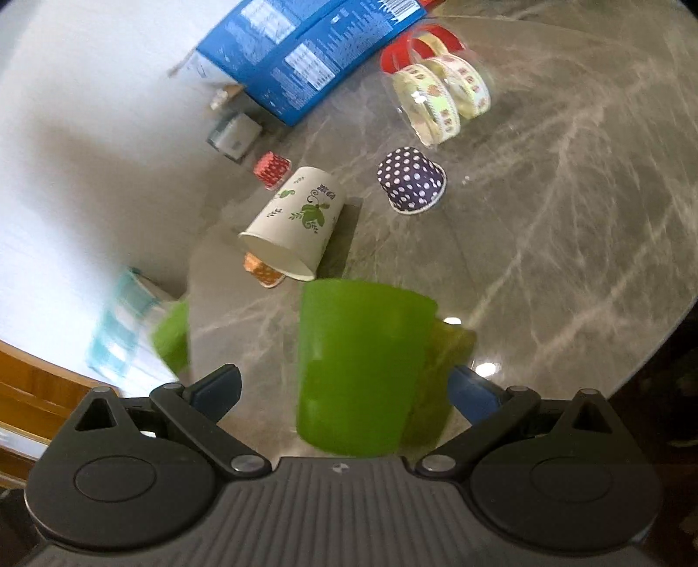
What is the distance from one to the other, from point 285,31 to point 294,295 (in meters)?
0.373

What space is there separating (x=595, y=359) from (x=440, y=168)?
0.562 ft

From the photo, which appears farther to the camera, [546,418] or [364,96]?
[364,96]

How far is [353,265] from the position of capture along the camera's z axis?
0.817 feet

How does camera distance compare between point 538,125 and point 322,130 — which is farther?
point 322,130

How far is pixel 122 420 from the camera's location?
0.061 meters

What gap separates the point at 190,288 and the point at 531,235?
1.526 feet

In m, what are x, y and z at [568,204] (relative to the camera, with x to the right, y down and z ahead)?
(0.127, -0.052, 0.153)

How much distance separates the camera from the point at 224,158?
660 millimetres

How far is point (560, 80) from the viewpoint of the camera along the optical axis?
17.8 cm

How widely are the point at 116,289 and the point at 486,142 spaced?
90.5 cm

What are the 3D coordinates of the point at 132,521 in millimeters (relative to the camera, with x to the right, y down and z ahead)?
(-35, 37, 34)

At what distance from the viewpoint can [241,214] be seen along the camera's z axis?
44.1 cm

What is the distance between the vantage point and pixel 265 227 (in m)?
0.229

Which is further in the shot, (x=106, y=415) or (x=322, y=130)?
(x=322, y=130)

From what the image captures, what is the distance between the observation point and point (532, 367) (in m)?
0.139

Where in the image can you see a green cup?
(362, 367)

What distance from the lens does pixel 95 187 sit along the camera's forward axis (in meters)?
0.572
